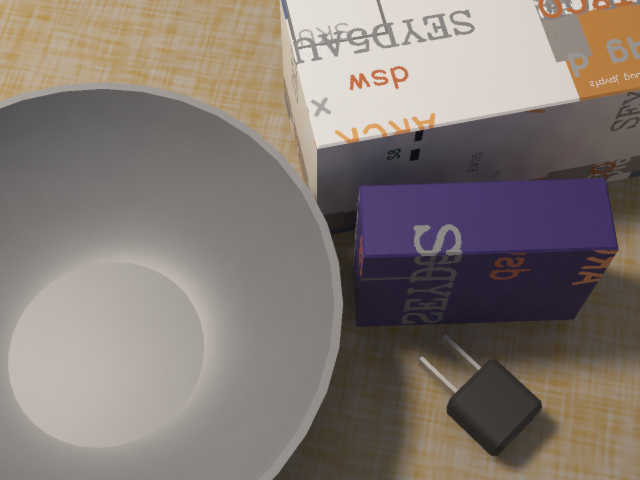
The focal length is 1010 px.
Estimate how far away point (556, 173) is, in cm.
40.4
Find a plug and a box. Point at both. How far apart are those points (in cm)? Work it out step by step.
Plug: at (487, 401), depth ≈ 36.6 cm
Box: at (480, 251), depth ≈ 33.6 cm
Gap in the image plane ≈ 5.5 cm
Depth gap = 36.6 - 33.6 = 3.0 cm
Total distance = √(gap in the image plane² + depth gap²) = √(5.5² + 3.0²) = 6.3 cm
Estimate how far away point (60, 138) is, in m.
0.390
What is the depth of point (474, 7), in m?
0.372
